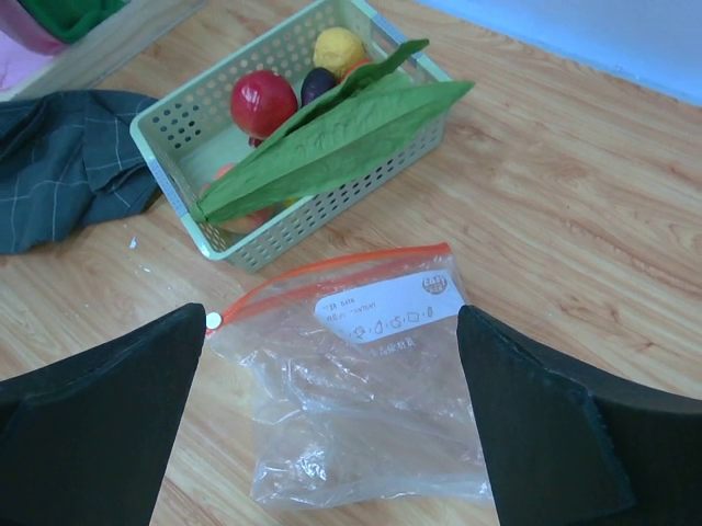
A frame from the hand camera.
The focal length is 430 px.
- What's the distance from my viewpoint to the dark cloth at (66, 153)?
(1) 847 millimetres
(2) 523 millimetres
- 2
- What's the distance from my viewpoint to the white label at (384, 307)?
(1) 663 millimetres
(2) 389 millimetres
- 2
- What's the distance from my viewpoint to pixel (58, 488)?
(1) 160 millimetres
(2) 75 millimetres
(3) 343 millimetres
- 2
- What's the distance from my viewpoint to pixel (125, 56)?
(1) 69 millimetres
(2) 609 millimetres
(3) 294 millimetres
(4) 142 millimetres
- 2
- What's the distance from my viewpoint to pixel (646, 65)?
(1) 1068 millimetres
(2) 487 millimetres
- 2
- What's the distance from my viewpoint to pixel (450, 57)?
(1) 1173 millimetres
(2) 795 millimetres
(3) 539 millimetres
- 3
